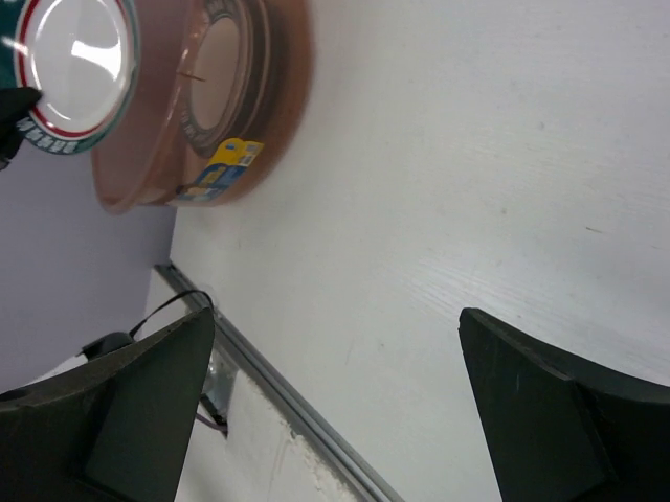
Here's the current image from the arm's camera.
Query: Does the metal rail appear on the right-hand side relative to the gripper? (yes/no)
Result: Yes.
